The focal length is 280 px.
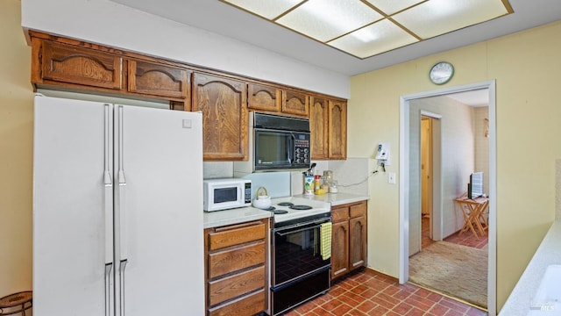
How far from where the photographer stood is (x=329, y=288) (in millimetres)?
2879

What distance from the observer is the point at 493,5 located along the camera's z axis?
1.95 metres

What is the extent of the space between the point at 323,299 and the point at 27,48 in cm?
315

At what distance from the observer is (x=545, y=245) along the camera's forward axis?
5.17 ft

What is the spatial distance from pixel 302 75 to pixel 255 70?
647mm

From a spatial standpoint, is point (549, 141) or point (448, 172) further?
point (448, 172)

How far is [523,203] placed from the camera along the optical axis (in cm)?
229

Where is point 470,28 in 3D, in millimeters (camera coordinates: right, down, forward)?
(1532, -1044, 2242)

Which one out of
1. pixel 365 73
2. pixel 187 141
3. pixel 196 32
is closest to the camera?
pixel 187 141

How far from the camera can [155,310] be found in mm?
1765

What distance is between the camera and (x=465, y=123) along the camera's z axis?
5.48 m

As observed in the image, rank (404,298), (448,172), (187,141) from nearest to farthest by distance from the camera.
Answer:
1. (187,141)
2. (404,298)
3. (448,172)

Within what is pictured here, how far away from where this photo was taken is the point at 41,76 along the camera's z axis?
1685mm

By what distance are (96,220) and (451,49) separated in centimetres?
323

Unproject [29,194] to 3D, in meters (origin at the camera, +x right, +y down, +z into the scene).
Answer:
(-1.74, 0.25, 1.92)

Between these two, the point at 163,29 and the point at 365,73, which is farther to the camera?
the point at 365,73

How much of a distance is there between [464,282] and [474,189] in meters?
2.44

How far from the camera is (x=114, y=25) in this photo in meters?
1.88

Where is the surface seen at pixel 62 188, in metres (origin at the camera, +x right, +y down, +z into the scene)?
(-1.16, 0.16, 1.49)

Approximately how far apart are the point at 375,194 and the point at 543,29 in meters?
2.07

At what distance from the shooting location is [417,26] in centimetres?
226

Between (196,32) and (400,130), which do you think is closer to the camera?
(196,32)

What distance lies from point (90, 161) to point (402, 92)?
2959 millimetres
